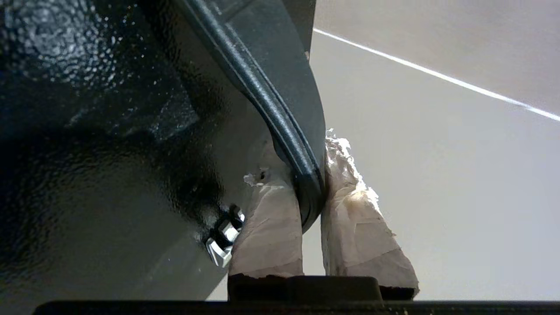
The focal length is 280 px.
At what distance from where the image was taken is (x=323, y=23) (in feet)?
1.434
